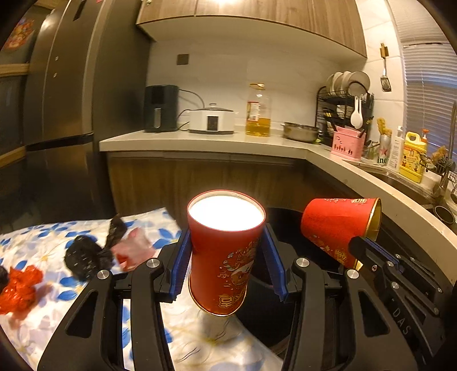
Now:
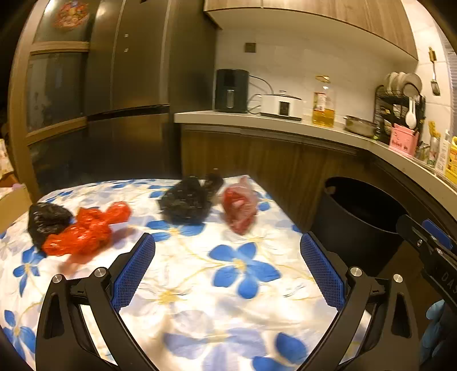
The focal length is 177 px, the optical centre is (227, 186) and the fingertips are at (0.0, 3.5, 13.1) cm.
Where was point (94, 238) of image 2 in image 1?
[21, 299]
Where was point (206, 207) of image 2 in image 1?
[102, 264]
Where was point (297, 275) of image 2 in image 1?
[190, 339]
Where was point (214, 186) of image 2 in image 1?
[120, 232]
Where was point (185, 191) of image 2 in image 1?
[78, 252]
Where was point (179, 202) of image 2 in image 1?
[76, 262]
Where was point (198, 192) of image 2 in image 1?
[89, 252]
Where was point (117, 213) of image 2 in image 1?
[31, 277]
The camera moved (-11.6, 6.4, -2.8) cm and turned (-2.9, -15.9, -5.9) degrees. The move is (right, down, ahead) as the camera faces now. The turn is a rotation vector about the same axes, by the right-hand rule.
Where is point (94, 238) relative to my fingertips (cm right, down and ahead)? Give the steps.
In image 1: (21, 299)
Lens distortion: too large to triangulate
Estimated depth ≈ 19.2 cm
Right of the camera ≈ -19.2 cm
Down from the camera ≈ 7.5 cm
From the fingertips = (right, down, depth) - fingertips = (-19.2, 7.5, 19.2) - (0.0, 3.5, 13.1) = (-19.2, 4.0, 6.1) cm
Between the fingers? no
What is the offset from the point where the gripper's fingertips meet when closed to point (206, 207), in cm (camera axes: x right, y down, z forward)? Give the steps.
In image 1: (102, 264)
Lens distortion: too large to triangulate
Estimated depth ≈ 30.5 cm
Right of the camera = (x - centre x) · depth / focal length = (206 - 227) · 30.5 / 177 = -3.6 cm
Down from the camera = (y - centre y) · depth / focal length = (207 - 186) · 30.5 / 177 = 3.6 cm
From the fingertips = (right, down, depth) - fingertips = (-3.6, 3.6, 30.5) - (0.0, 3.5, 13.1) = (-3.6, 0.1, 17.4) cm
Between the fingers? no
